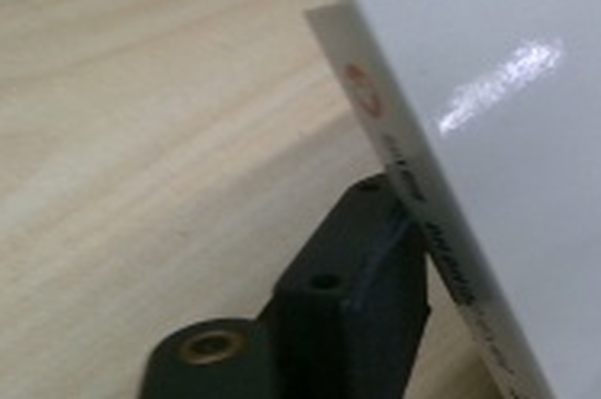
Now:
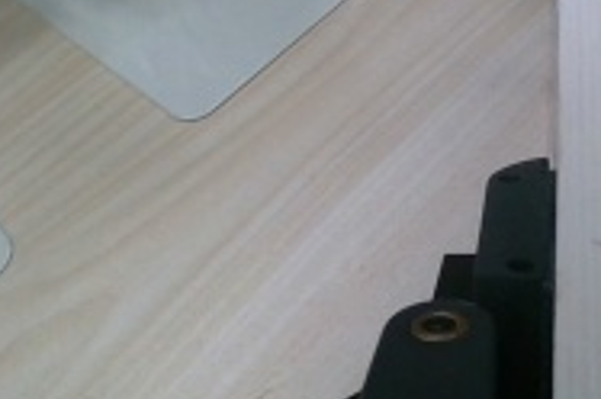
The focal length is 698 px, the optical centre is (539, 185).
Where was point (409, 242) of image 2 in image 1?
hidden
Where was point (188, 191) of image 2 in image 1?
[188, 23]
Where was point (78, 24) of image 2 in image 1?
out of view
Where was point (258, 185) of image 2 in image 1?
[291, 42]
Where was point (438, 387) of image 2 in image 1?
on the gripper
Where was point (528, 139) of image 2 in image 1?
out of view
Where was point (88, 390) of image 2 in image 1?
out of view
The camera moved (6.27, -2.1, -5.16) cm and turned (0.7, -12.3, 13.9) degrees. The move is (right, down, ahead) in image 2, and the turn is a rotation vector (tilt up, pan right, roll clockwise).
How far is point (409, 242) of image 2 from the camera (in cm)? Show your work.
Same point in image 1: hidden, so can't triangulate
Depth by eye ≈ 21.5 cm
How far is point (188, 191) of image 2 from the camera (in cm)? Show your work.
Same point in image 1: (188, 23)
Lens distortion: small
Without the rotation = (188, 23) rotated by (-0.7, 12.3, -13.9) degrees = (335, 109)
Parallax in x = 335 - 188 = 147 px
Pixels from centre = 335 - 539 = -204 px
Depth = (focal length × move right - pixels from centre × move ahead) / parallax = (698 × 6.27 - (-204) × (-5.16)) / 147 = (4376.46 - 1052.64) / 147 = 3323.82 / 147 = 22.6 cm
